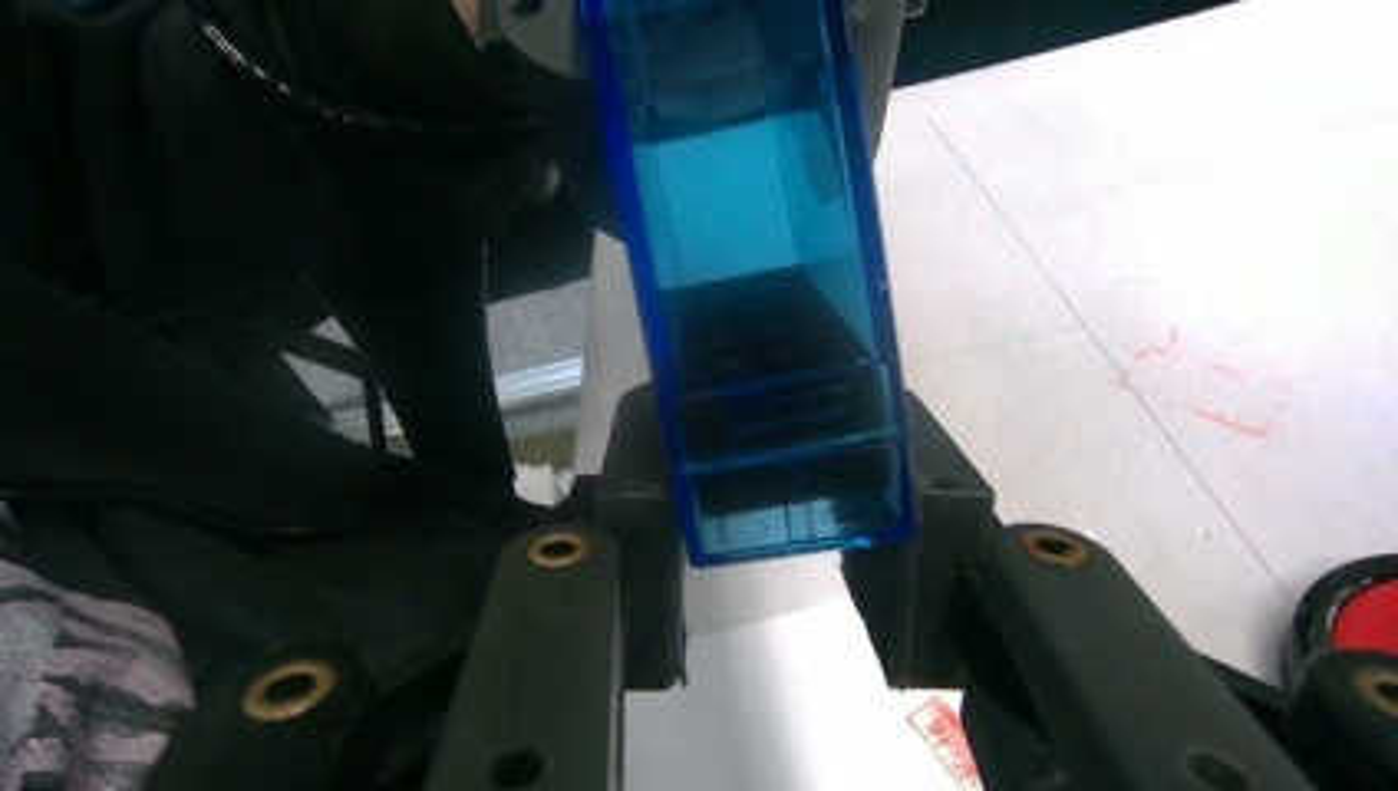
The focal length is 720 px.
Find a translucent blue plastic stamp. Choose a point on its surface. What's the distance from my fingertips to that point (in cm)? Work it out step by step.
Where the fingertips would meet: pixel (754, 436), depth ≈ 11.2 cm
Translucent blue plastic stamp: pixel (727, 77), depth ≈ 7.3 cm
Ahead = object depth − fingertip depth = 7.3 − 11.2 = -3.9 cm
Right of the fingertips ≈ -0.6 cm
Down from the fingertips ≈ -3.9 cm
Straight-line distance = √(ahead² + right² + down²) = √((-3.9)² + (-0.6)² + (-3.9)²) = 5.5 cm
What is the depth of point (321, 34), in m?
0.241
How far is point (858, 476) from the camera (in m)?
0.077
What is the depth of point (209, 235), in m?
0.315
